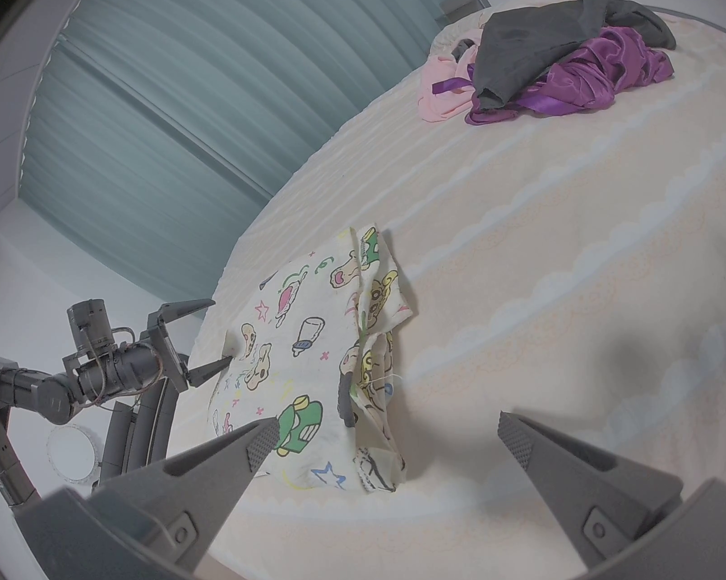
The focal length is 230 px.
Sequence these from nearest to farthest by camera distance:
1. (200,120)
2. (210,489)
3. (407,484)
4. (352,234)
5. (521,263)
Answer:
1. (210,489)
2. (407,484)
3. (521,263)
4. (352,234)
5. (200,120)

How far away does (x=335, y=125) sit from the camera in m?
1.274

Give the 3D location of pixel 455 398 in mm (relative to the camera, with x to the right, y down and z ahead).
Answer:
(49, 58, 112)

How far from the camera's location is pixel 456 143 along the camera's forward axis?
247 mm

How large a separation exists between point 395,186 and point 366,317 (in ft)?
0.653

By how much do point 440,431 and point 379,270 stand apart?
0.424ft

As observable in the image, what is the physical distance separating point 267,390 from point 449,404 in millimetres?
141

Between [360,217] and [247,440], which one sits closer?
[247,440]

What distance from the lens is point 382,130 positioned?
1.623ft

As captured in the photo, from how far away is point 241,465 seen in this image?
0.061 metres

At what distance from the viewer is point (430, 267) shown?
17.7cm

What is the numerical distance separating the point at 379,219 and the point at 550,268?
19.5cm

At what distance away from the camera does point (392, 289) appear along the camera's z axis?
6.80 inches

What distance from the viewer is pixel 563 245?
109mm

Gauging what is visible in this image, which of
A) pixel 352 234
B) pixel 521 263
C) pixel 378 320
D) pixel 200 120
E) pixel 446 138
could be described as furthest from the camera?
pixel 200 120

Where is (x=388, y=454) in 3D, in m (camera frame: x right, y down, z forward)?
(0.011, 0.080, 0.098)

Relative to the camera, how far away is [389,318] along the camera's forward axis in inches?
6.34

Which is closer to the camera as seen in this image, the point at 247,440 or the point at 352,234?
the point at 247,440

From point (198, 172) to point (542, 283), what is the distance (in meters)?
1.868

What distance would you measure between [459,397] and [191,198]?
194.3cm

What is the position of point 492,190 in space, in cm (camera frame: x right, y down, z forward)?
(10.7, -8.5, 17.1)

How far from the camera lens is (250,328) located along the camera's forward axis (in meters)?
0.263
